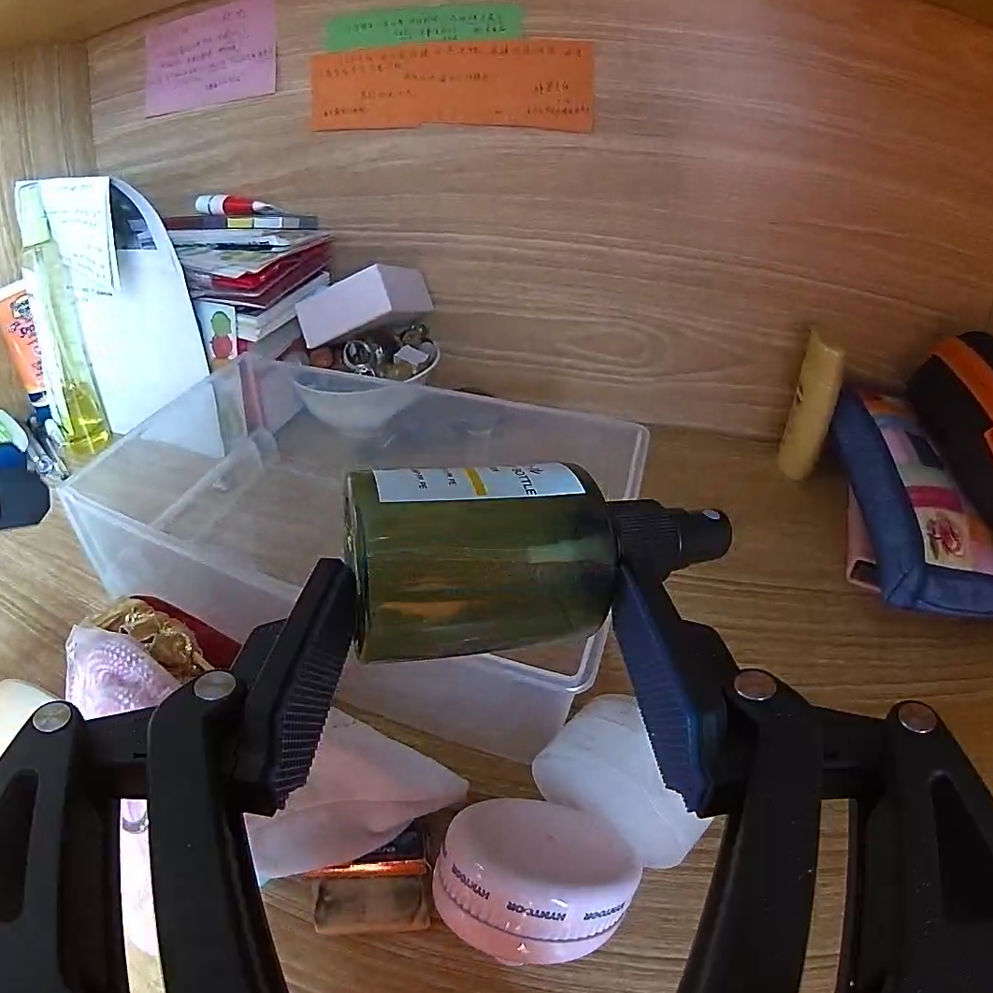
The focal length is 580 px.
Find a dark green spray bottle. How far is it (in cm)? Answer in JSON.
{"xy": [482, 561], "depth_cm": 10.4}
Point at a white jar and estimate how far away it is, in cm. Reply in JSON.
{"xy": [614, 776], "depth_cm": 14.8}
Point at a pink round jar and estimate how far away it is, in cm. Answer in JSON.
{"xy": [537, 881], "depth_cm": 11.9}
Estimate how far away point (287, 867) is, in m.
0.129
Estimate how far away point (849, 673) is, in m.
0.226
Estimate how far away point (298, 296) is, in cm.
38.8
